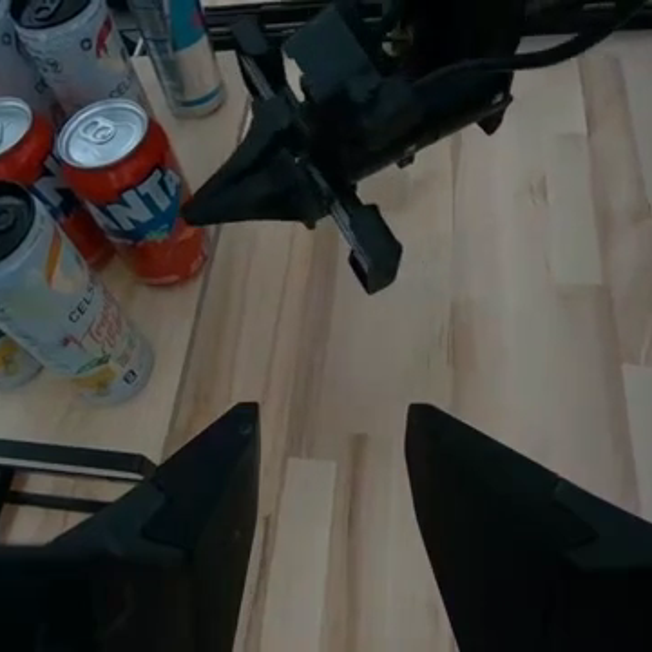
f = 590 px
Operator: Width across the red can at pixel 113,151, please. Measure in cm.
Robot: 5.9 cm
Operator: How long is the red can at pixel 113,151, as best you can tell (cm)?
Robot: 12.3 cm
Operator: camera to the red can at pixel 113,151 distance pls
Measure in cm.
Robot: 32.9 cm
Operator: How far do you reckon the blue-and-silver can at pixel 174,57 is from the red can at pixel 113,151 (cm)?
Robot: 17.3 cm
